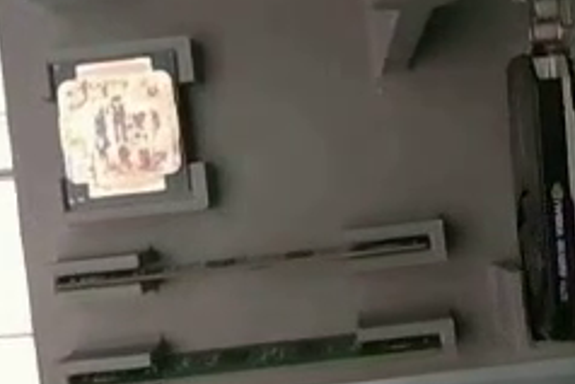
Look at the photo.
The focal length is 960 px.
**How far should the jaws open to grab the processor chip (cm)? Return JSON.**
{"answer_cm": 4.3}

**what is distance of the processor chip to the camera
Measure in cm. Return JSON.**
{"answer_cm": 35.0}

